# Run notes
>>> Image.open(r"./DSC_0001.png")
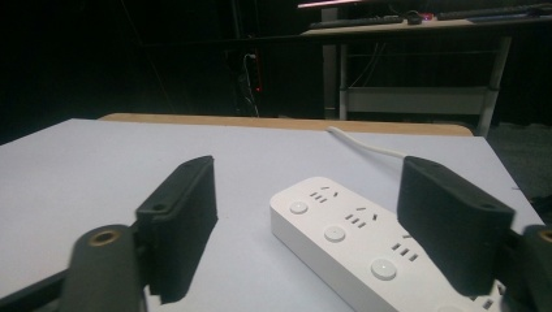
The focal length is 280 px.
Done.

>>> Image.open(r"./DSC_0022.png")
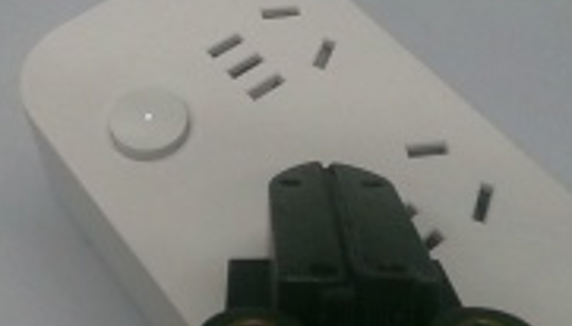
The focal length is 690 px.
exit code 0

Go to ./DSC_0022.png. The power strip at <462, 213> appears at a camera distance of five inches.
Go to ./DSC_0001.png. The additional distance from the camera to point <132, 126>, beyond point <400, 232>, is fourteen inches.
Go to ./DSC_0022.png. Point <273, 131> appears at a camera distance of five inches.
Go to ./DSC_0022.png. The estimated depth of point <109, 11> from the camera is six inches.
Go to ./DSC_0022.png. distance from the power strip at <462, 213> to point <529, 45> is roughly three inches
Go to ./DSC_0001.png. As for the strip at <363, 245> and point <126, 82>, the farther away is point <126, 82>.
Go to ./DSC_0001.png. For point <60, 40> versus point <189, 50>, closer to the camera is point <60, 40>.
